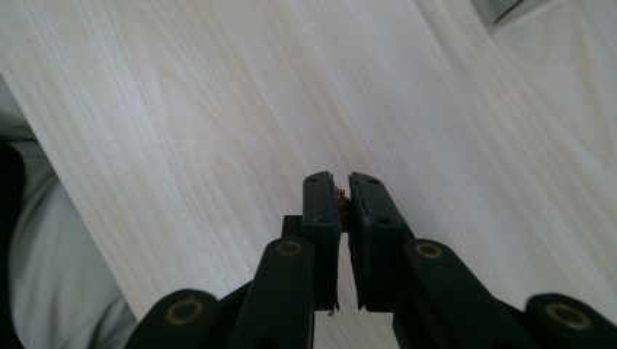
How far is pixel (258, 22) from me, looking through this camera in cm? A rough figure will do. ~16 centimeters
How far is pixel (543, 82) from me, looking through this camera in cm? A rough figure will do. ~16 centimeters
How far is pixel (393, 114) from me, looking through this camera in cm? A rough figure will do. ~16 centimeters
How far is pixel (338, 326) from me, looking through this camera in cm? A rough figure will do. ~15 centimeters
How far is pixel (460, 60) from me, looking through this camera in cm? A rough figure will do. ~15 centimeters
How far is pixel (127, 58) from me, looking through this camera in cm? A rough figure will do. ~15 centimeters
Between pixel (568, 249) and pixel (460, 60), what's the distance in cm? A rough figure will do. ~11 centimeters
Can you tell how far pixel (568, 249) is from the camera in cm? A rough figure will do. ~15 centimeters
